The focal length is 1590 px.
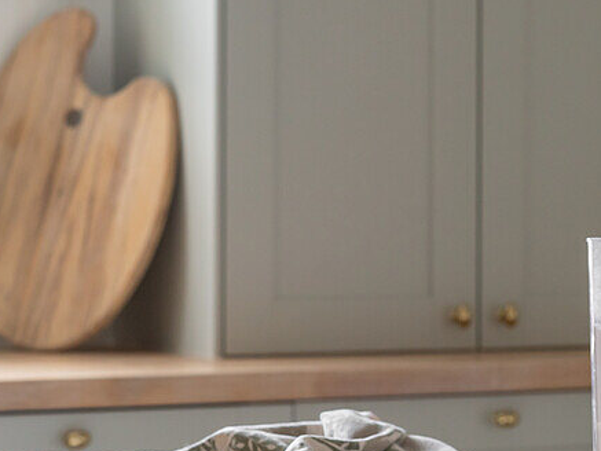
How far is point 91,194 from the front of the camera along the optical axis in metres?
2.64

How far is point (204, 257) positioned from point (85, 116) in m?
0.37

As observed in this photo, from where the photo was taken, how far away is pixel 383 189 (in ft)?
8.34

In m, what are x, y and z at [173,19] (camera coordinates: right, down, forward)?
(-0.21, -0.34, 2.62)

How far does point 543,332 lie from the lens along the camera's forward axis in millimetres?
2634

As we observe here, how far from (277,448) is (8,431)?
1.09m

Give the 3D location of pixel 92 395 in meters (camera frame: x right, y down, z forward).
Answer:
(-0.27, 0.22, 2.10)

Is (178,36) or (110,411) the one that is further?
(178,36)

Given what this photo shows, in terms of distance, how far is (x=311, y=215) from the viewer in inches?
98.4

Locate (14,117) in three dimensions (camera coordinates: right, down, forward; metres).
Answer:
(-0.49, -0.18, 2.75)

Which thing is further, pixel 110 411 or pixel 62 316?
pixel 62 316

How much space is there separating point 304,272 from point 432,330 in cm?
24

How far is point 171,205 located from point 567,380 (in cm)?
73

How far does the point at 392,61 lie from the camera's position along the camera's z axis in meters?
2.55

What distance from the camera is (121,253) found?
102 inches

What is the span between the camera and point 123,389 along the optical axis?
2.12m

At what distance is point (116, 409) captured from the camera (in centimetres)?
214

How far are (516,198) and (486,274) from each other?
14cm

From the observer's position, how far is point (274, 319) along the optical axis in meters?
2.48

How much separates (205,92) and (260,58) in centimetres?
10
